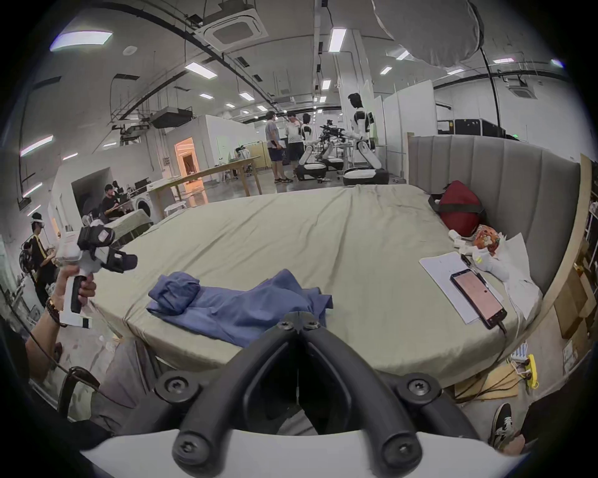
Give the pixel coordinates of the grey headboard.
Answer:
(517, 182)

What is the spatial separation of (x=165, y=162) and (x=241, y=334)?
8.868 meters

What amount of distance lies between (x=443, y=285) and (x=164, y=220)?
172.4 cm

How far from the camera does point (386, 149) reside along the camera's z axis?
11.381 feet

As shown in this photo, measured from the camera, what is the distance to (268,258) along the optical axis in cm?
50.5

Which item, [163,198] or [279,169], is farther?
[279,169]

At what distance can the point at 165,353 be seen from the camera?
275 millimetres

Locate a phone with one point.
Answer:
(479,298)

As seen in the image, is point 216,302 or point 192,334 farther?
point 216,302

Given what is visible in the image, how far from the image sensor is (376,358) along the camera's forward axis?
0.717ft

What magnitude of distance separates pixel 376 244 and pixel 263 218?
0.517 meters

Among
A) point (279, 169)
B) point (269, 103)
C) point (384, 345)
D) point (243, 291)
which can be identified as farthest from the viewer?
point (269, 103)

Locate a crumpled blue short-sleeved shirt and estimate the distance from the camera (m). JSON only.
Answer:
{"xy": [235, 306], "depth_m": 0.289}

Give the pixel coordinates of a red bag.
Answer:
(460, 207)

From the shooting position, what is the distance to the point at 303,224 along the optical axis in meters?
0.685

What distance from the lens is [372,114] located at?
2.006 meters

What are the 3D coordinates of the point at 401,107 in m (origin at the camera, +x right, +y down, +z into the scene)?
(1.846, -2.374, 2.250)

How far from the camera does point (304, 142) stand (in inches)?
141.61

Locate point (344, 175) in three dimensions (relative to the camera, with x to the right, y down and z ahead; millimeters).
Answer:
(700, -970, 2527)

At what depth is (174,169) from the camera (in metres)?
6.344

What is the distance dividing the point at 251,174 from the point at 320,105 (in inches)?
179.56
